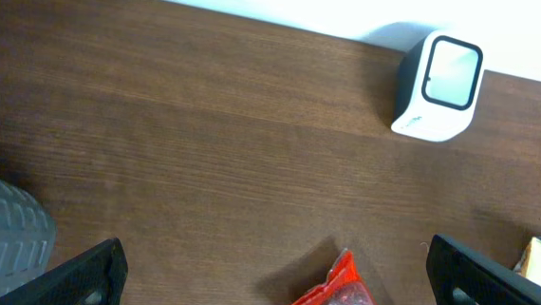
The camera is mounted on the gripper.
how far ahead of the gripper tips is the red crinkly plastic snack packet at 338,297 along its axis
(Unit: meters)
0.154 meters
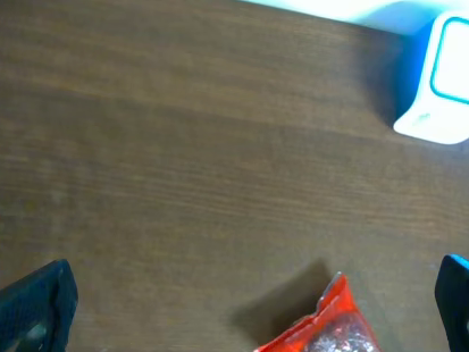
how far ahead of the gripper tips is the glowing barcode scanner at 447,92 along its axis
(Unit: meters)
0.304 meters
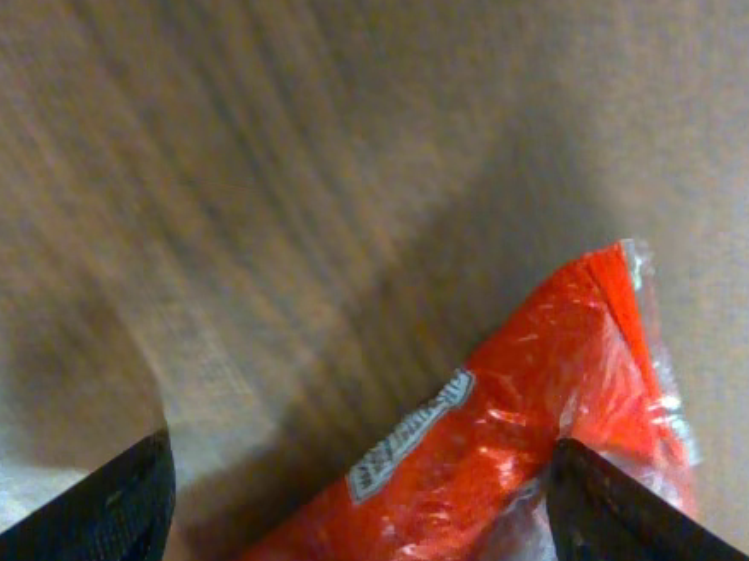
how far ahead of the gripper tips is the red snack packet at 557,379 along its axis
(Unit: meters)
0.014 meters
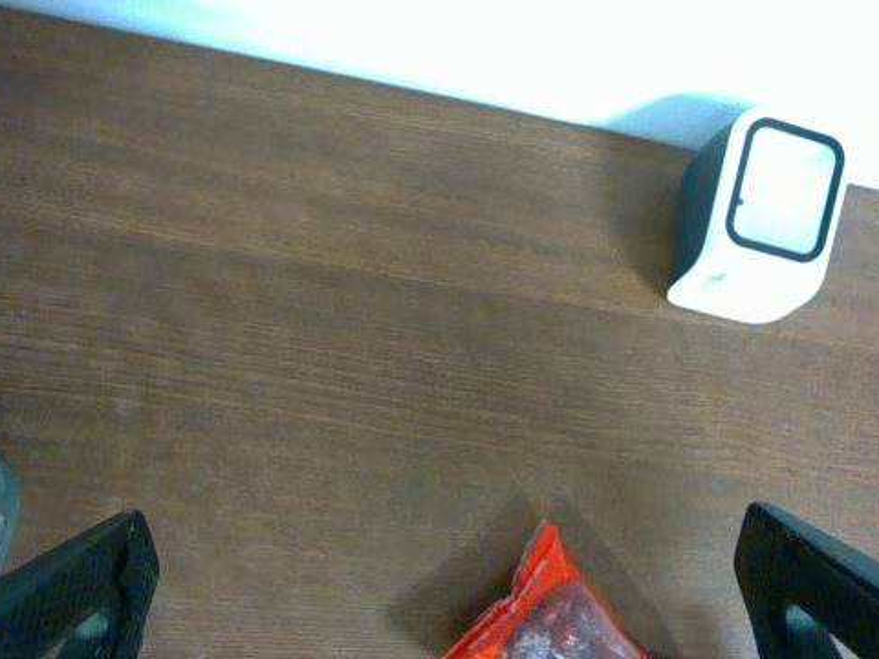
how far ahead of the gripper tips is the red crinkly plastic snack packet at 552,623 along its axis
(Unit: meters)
0.153 meters
